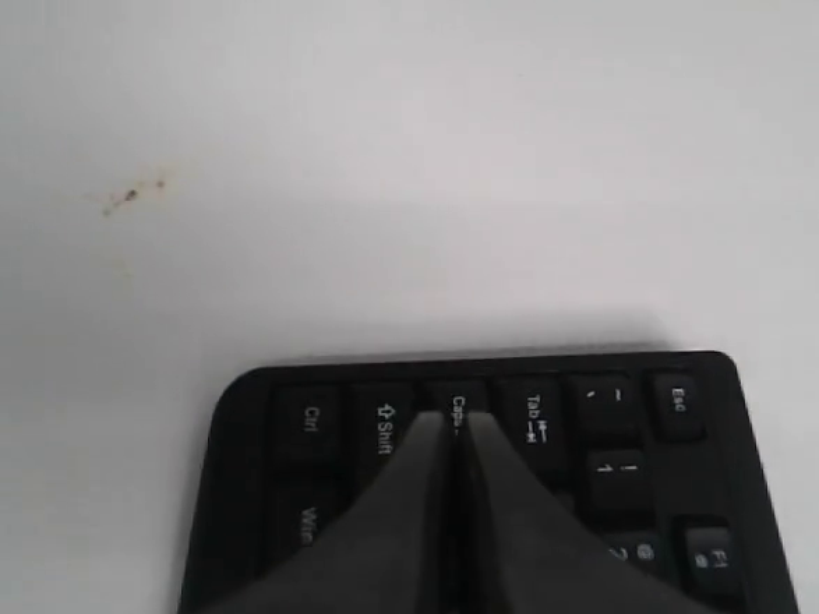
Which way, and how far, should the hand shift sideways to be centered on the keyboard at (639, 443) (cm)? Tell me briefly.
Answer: About 4.8 cm right.
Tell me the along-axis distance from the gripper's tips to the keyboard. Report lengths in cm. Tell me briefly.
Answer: Estimated 5.0 cm.
